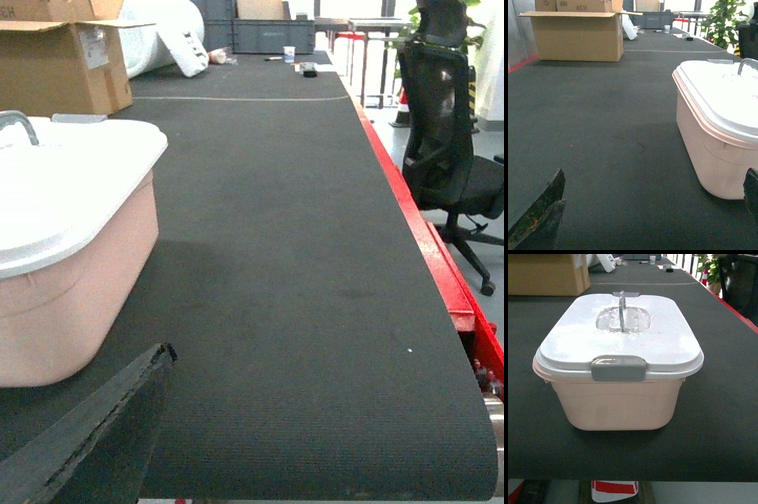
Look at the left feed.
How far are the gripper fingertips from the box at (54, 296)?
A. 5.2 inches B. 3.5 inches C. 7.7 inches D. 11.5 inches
D
